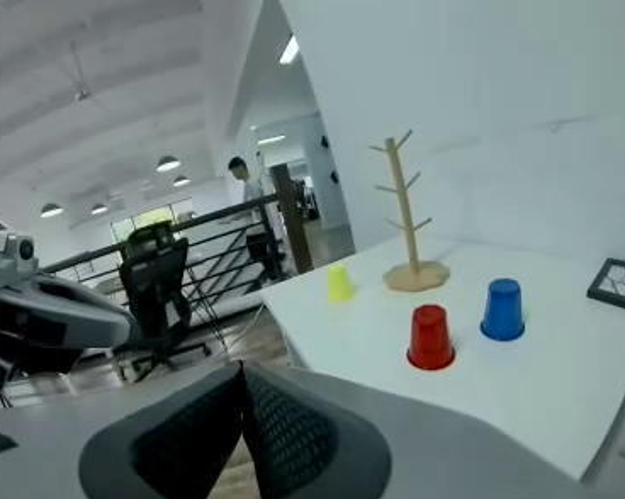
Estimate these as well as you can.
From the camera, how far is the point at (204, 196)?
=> About 15.2 feet
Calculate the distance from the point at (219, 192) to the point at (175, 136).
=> About 4.8 feet
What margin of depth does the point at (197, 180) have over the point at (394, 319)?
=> About 13.5 feet
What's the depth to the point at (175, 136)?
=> About 14.1 feet
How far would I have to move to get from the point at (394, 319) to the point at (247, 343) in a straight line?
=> About 5.4 feet
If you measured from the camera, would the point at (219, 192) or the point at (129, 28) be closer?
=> The point at (129, 28)
